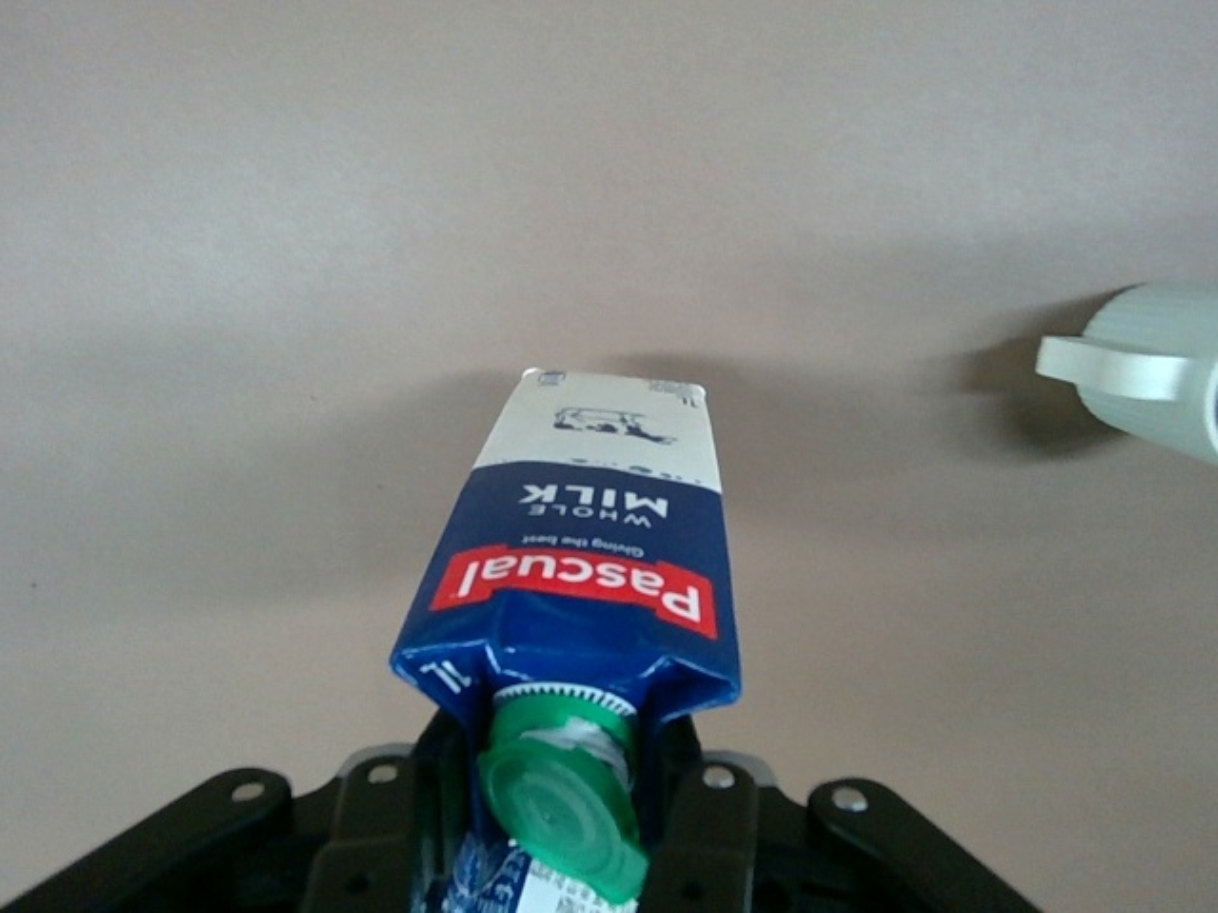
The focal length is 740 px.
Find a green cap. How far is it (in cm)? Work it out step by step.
Pixel: (556, 797)
Endpoints: (491, 809), (627, 792)
Size in the image = sqrt((627 - 491)^2 + (809 - 792)^2) = 137 px
Physical size: about 2.5 cm
Distance = focal length * physical size / size in the image = 740 * 2.5 / 137 = 13.5 cm
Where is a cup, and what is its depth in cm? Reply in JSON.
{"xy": [1139, 366], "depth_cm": 29.8}
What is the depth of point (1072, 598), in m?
0.415
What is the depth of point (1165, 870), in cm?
46.6
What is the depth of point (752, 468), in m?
0.396
